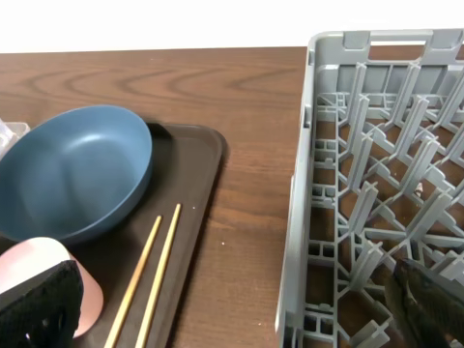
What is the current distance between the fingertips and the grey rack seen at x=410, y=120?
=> 30.7cm
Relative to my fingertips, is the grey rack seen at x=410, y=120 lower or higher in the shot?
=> higher
